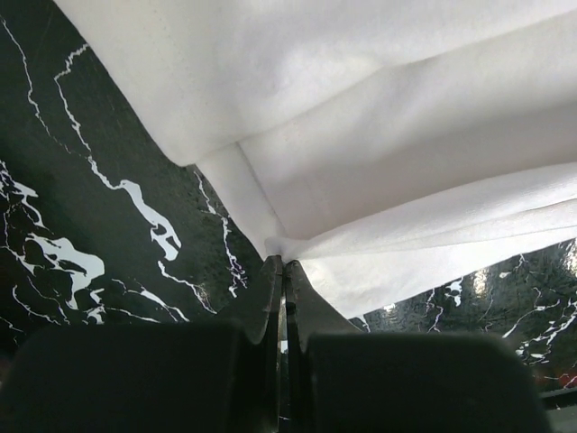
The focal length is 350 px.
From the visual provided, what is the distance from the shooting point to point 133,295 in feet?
0.676

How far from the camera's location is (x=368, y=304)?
0.204 metres

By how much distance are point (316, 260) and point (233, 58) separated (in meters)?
0.099

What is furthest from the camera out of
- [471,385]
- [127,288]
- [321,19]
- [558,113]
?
[127,288]

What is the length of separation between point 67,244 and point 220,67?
12.5cm

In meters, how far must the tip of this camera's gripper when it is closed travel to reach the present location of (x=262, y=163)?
0.045

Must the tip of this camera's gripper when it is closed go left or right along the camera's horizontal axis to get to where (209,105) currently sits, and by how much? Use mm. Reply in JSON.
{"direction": "left", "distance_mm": 29}

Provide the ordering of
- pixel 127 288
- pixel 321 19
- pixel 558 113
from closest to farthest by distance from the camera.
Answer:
pixel 321 19 < pixel 558 113 < pixel 127 288

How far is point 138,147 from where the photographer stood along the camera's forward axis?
0.151 meters

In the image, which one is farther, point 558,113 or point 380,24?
point 558,113

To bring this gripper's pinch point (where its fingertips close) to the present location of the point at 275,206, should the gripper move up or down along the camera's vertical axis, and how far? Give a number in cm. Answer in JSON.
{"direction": "up", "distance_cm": 2.6}

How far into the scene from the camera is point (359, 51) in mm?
125

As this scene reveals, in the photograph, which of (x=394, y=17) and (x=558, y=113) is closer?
(x=394, y=17)

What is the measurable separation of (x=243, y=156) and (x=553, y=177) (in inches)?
5.25

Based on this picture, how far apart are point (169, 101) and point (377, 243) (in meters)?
0.107

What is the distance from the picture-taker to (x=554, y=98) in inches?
5.66

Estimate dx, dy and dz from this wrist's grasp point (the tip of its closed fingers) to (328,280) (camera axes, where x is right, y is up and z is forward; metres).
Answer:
(0.022, -0.013, 0.036)

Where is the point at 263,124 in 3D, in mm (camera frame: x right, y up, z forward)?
(-11, 38, 142)

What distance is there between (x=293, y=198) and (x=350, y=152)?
0.112 feet

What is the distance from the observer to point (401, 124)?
0.146m

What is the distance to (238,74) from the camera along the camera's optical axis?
0.127 m

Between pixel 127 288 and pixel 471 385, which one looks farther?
pixel 127 288

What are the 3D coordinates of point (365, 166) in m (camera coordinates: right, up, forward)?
(0.034, 0.024, 0.157)

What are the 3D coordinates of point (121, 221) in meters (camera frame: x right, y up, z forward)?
(-0.084, -0.001, 0.173)

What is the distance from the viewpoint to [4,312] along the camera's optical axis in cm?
20.6

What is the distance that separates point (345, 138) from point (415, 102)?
0.101ft

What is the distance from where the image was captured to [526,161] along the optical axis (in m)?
0.154
